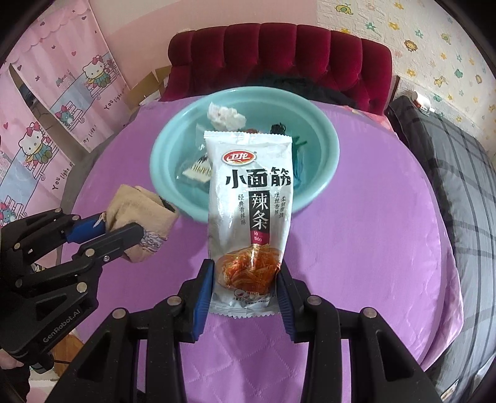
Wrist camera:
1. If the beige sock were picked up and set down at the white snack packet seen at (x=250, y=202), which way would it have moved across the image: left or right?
Right.
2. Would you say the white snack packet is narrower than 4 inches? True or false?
True.
